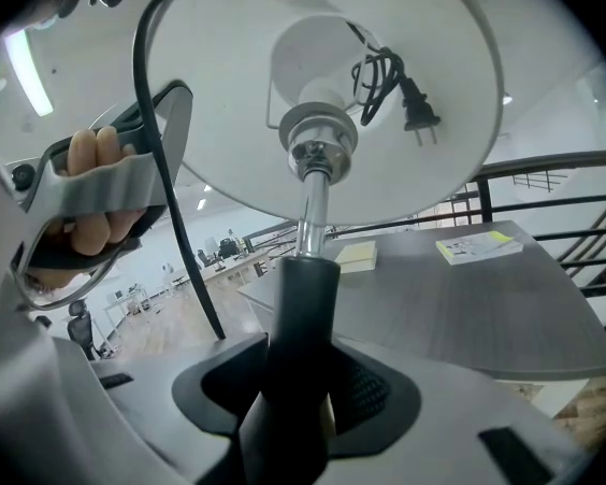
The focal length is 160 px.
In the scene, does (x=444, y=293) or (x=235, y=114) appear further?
(x=444, y=293)

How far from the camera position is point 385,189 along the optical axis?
0.15m

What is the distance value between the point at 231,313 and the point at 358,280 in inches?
91.58

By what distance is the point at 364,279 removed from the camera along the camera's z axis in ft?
1.71

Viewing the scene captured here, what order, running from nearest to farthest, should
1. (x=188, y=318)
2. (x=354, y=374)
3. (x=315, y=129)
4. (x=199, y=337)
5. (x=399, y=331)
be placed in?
(x=354, y=374) < (x=315, y=129) < (x=399, y=331) < (x=199, y=337) < (x=188, y=318)

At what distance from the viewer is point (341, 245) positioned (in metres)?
1.02

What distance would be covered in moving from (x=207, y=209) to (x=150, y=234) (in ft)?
6.36

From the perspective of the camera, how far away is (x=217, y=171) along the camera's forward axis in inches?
5.51

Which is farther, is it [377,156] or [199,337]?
[199,337]

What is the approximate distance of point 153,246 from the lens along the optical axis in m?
3.80

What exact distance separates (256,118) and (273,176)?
0.193ft

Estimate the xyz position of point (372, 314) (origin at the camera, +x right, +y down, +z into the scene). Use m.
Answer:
(0.164, 0.168, 0.344)

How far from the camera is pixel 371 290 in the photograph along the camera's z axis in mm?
441

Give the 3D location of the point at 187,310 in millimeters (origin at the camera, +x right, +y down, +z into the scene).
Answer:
(-2392, 1380, 2766)

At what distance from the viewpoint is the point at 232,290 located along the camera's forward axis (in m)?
3.13

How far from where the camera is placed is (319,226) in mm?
91

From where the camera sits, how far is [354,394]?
0.06 m

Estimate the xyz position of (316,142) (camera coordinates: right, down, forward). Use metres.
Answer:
(0.009, -0.066, 0.098)

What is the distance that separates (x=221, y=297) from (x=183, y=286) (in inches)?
90.41

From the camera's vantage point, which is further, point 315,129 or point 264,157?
point 264,157

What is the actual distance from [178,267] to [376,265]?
564.8cm

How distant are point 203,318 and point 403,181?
9.945 ft

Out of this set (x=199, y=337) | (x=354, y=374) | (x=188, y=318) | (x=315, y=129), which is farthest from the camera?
(x=188, y=318)
